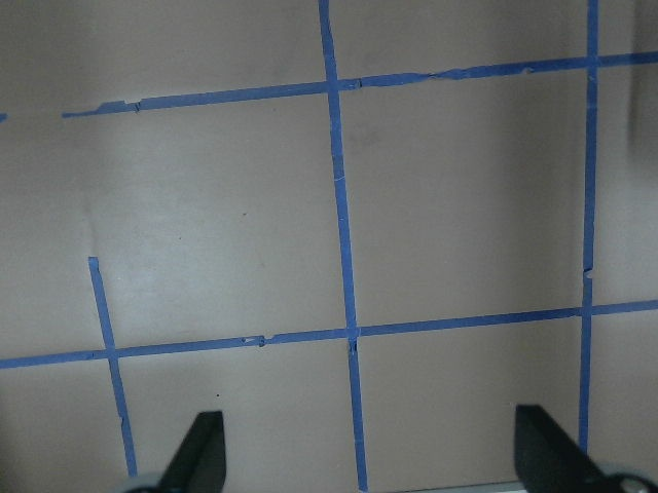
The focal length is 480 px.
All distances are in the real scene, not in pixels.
If I drew a straight line from pixel [350, 312] to pixel [51, 291], how long would it be? -> 296 mm.
How far apart, point to point, are pixel [531, 144] and pixel [556, 311]? -> 170 mm.
camera to pixel [169, 147] distance pls -> 446 mm.
What's the camera depth reading for pixel [51, 291]? -> 472 mm.
Based on this photo, what's the distance between pixel [488, 300] and pixel [93, 67]? -> 434 mm.
